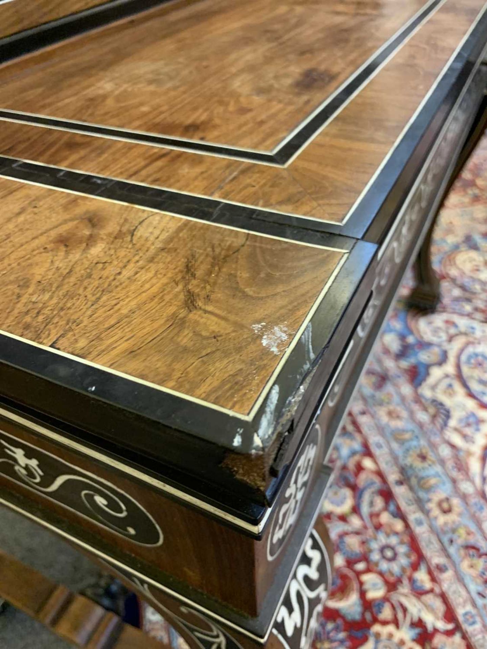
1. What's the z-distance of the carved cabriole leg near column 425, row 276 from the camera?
71.3 in
